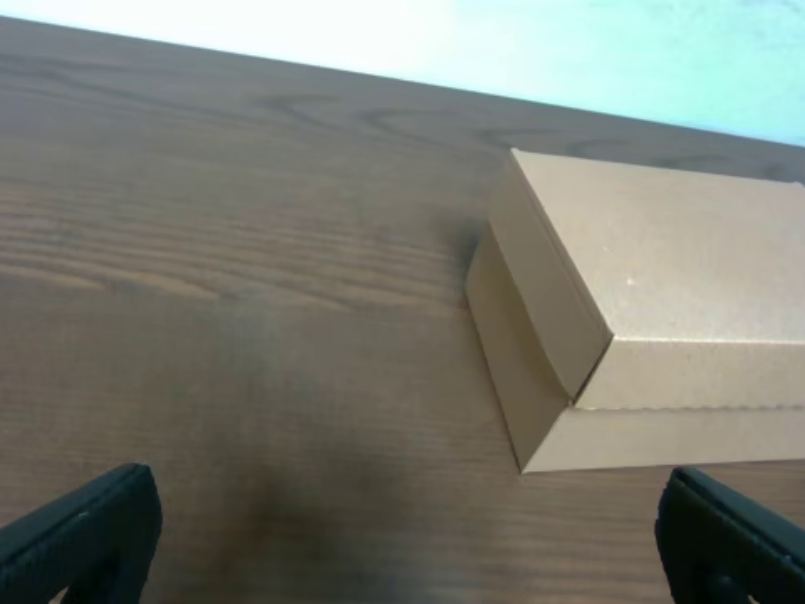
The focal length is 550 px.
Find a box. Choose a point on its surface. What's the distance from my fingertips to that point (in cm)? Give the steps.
Where the fingertips would meet: pixel (399, 496), depth ≈ 9.5 cm
Box: pixel (708, 333), depth ≈ 20.4 cm
Forward = object depth - fingertip depth = 20.4 - 9.5 = 10.9 cm
Right of the fingertips ≈ 11.5 cm
Down from the fingertips ≈ -2.3 cm
Straight-line distance = √(forward² + right² + down²) = √(10.9² + 11.5² + (-2.3)²) = 16.0 cm
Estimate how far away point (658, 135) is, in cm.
61.4
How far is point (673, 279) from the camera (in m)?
0.23
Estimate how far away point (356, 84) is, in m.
0.55
